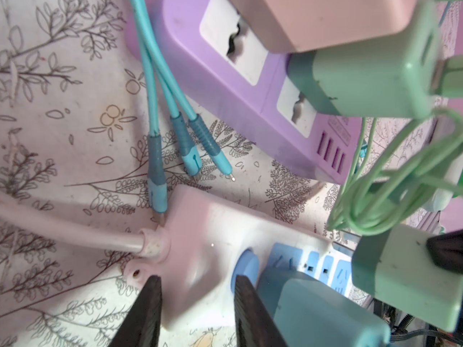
<question>How much should the claw move across and up or down to aim at the purple power strip?
(A) 0.069 m left / 0.022 m up
(B) 0.069 m left / 0.022 m down
(C) 0.069 m right / 0.022 m up
(D) 0.069 m right / 0.022 m down</question>
<answer>C</answer>
<question>How far past the fingertips, in the pointing direction, is the purple power strip?
(A) 0.061 m
(B) 0.172 m
(C) 0.102 m</question>
<answer>A</answer>
